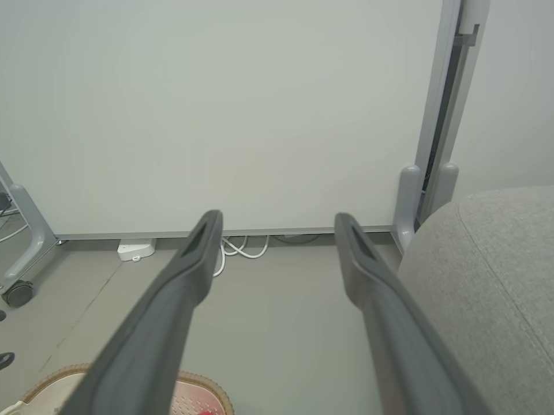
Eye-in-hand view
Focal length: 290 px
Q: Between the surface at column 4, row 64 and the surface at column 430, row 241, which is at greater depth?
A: surface at column 4, row 64
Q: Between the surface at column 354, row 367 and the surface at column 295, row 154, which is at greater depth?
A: surface at column 295, row 154
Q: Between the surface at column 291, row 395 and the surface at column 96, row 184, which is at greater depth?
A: surface at column 96, row 184
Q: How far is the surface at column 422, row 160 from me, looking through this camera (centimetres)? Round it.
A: 59
